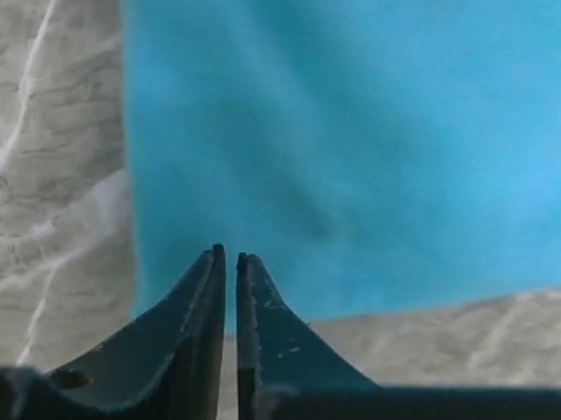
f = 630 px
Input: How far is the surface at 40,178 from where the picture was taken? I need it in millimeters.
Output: approx. 149 mm
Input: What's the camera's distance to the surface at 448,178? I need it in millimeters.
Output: approx. 187 mm
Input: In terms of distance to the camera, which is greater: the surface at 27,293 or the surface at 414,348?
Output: the surface at 414,348
